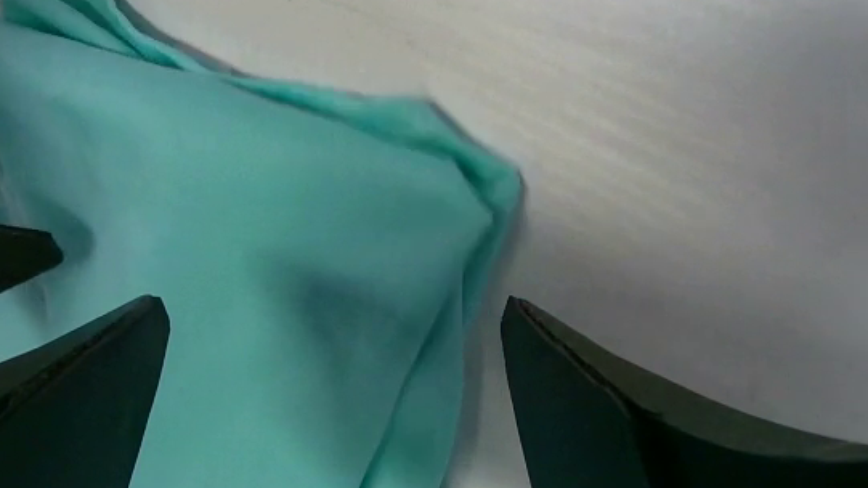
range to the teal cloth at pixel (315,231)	7 inches
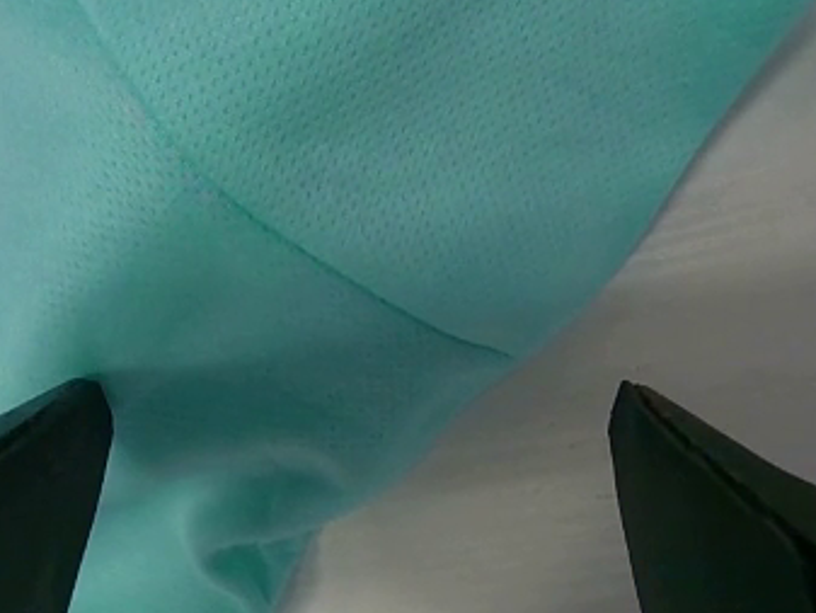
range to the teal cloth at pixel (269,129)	5 inches
